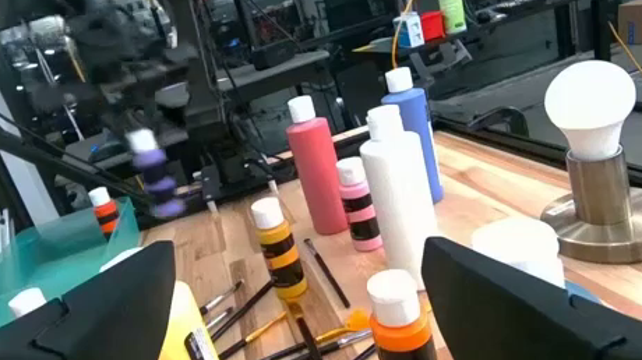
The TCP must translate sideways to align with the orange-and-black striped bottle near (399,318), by 2.5 in to the right.
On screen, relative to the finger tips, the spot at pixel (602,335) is lower.
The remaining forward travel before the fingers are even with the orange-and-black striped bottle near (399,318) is 4.3 in.
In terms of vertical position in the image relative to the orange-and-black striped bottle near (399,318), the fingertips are further up.
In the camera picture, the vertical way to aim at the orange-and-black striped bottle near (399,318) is down.
